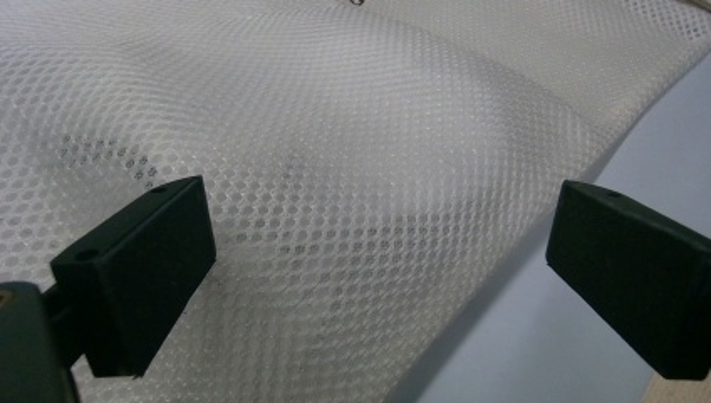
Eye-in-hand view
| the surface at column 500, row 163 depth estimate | 5.5 inches |
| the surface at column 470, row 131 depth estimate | 5.7 inches |
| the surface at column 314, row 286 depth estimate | 4.7 inches |
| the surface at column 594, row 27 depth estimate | 8.5 inches |
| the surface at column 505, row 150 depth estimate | 5.6 inches |
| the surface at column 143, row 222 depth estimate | 2.7 inches |
